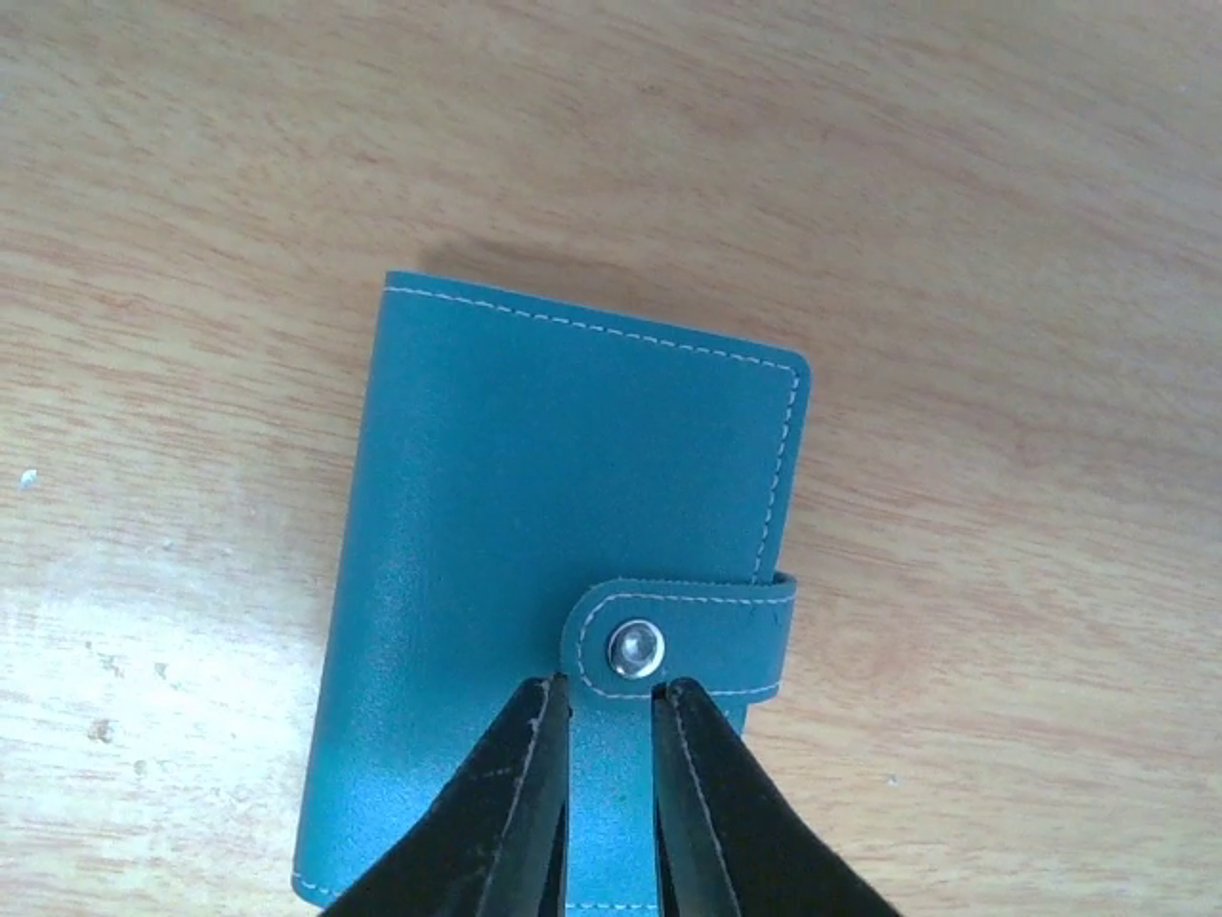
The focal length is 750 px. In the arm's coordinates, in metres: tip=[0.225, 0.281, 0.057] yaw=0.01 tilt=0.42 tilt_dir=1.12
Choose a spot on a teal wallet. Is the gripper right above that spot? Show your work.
Teal wallet: pixel (575, 472)
Going straight down, the gripper lands at: (584, 661)
Offset right in the picture ≈ -0.002 m
Offset up in the picture ≈ 0.029 m
Picture right, in the arm's axes = (cos(yaw), sin(yaw)) = (cos(0.01), sin(0.01)) = (1.000, 0.010)
Picture up, in the arm's axes = (-sin(yaw), cos(yaw)) = (-0.010, 1.000)
Move = offset right × picture right + offset up × picture up = -0.002 × (1.000, 0.010) + 0.029 × (-0.010, 1.000) = (-0.002, 0.029) m
Target = tip + move = (0.225, 0.281) + (-0.002, 0.029) = (0.223, 0.310) m
Length of the move = √((-0.002)² + 0.029²) = 0.029 m
Lined up (within 0.02 m)? 0.029 ≥ 0.02, so no
